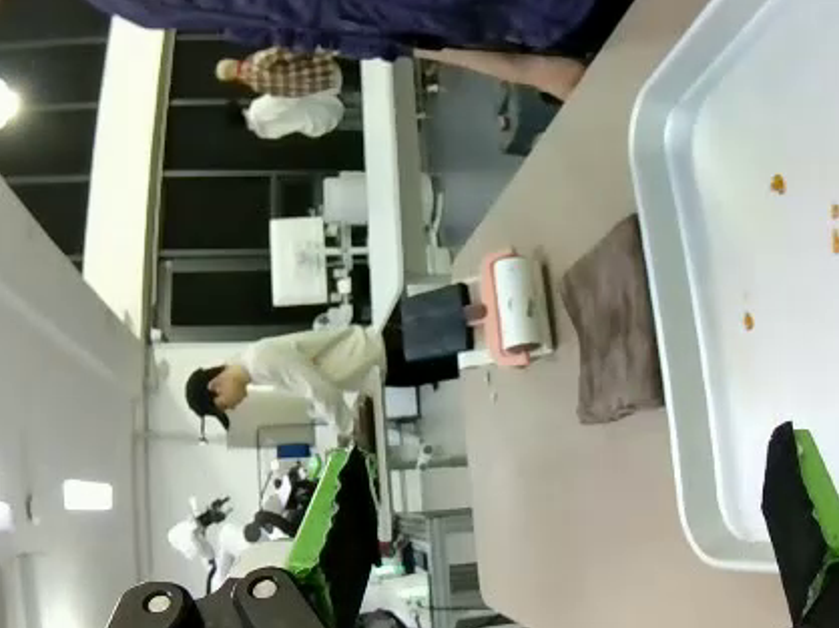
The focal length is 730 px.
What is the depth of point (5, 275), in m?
3.399
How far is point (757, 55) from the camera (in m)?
0.422
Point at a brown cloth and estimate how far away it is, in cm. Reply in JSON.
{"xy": [605, 285], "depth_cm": 66.1}
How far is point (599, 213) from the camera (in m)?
0.683
